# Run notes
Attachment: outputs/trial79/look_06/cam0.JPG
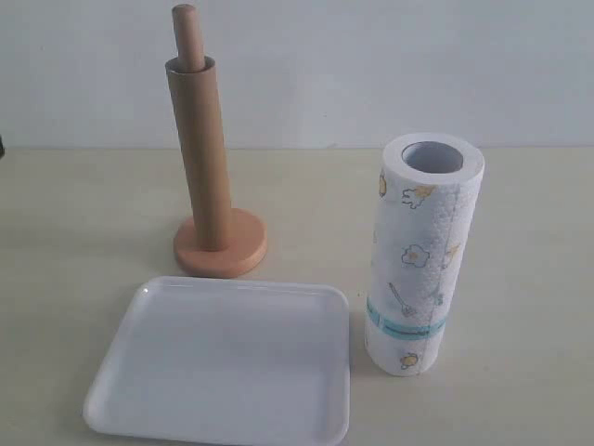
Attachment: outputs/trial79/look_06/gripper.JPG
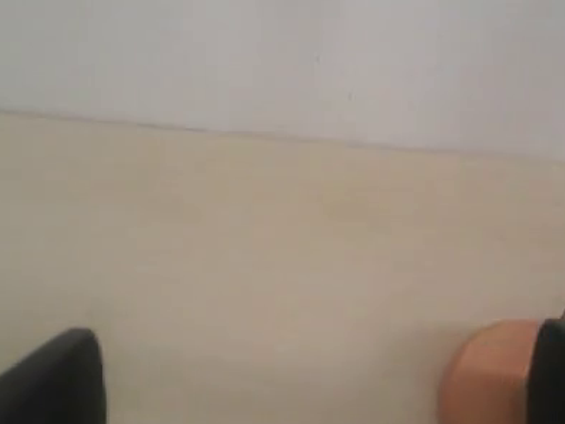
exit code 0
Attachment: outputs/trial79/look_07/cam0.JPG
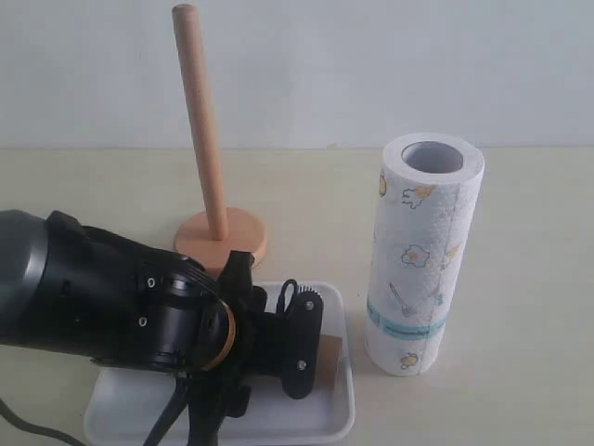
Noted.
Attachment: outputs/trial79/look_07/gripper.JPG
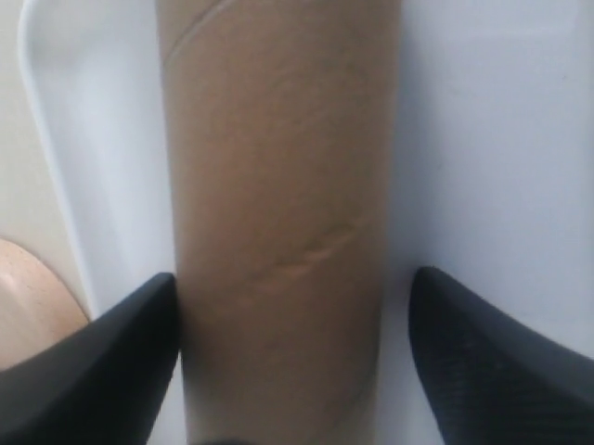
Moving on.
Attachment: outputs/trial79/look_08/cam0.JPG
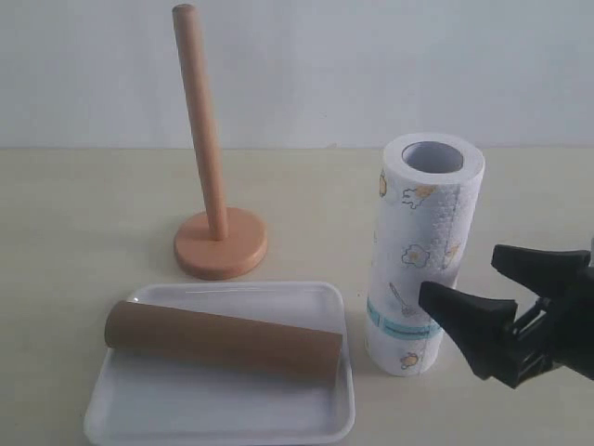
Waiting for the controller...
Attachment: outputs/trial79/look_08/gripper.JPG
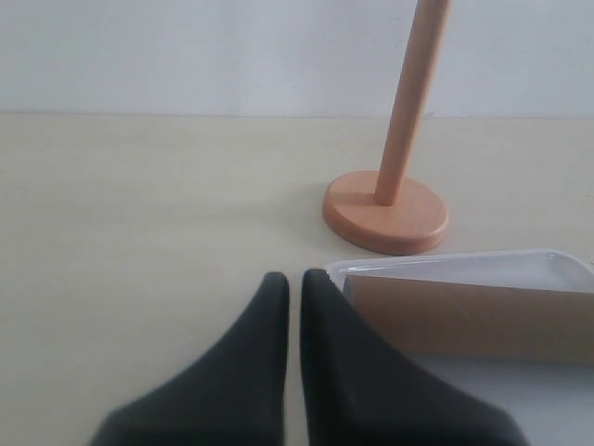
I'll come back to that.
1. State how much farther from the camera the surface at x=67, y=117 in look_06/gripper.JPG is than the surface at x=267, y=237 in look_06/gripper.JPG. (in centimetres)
about 8.8 cm
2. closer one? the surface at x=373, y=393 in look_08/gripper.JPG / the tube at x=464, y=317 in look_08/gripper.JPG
the surface at x=373, y=393 in look_08/gripper.JPG
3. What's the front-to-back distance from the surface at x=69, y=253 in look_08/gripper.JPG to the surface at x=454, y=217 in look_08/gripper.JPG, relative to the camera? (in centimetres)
about 9.2 cm
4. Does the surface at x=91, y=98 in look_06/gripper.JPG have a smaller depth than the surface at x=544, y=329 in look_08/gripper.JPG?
no
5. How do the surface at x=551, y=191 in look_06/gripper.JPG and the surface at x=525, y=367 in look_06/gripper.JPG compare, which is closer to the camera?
the surface at x=525, y=367 in look_06/gripper.JPG
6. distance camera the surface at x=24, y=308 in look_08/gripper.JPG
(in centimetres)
about 35.0 cm
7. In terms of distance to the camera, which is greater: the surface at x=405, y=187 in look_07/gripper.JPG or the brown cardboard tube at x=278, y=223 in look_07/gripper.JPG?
the surface at x=405, y=187 in look_07/gripper.JPG
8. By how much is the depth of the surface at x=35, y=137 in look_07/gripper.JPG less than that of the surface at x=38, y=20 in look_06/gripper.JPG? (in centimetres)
35.8 cm
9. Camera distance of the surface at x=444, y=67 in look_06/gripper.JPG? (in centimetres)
about 55.1 cm
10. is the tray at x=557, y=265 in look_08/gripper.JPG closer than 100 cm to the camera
yes
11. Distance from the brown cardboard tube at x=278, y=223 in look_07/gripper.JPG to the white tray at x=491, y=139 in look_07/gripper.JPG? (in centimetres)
about 6.1 cm
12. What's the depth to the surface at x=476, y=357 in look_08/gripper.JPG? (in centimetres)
about 32.0 cm
